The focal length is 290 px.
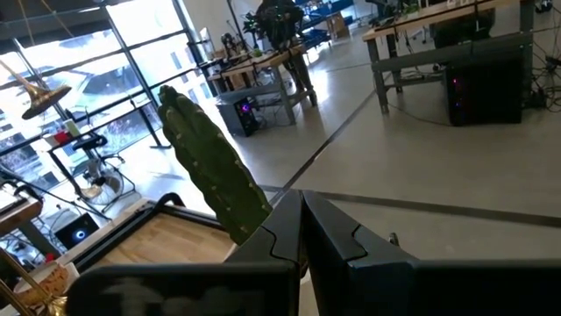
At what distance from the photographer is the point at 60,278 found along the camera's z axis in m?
0.429

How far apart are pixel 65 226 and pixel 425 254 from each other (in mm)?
2288

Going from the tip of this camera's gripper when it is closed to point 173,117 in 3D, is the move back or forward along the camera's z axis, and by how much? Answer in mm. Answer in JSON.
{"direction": "forward", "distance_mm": 177}

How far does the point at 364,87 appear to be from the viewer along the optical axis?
397.5 centimetres

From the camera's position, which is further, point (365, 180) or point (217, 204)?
point (365, 180)

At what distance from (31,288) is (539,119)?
9.126ft

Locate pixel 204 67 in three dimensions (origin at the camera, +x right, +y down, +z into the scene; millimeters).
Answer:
(-1133, -1372, 4365)

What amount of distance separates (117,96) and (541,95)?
5.060m

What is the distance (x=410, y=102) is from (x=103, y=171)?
370.8 cm

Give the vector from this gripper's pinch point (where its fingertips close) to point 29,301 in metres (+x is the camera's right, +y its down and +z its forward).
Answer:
(-0.365, 0.185, 0.295)

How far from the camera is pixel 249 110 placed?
392.2 centimetres

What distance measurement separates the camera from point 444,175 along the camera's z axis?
187.1 cm

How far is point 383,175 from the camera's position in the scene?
6.894ft

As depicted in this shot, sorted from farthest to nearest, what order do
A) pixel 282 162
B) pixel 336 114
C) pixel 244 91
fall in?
pixel 244 91 → pixel 336 114 → pixel 282 162

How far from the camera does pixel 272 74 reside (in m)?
3.458

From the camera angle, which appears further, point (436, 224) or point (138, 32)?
point (138, 32)

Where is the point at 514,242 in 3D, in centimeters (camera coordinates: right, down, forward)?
(107.8, 39.0, 130.5)

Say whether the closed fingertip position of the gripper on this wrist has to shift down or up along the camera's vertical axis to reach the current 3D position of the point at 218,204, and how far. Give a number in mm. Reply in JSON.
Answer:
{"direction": "down", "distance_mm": 33}

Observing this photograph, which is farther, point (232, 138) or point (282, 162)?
point (232, 138)

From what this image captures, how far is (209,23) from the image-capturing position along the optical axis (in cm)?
469.1

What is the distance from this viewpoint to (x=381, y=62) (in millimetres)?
2723

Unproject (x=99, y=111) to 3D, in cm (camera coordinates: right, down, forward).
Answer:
(-272.5, -70.5, 432.7)

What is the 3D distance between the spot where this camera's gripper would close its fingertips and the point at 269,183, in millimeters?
2493

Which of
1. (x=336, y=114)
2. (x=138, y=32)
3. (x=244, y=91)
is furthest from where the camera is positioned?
(x=138, y=32)

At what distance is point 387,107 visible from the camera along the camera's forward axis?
9.994 ft

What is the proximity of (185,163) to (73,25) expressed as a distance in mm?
5101

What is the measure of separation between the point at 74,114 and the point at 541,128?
208.05 inches
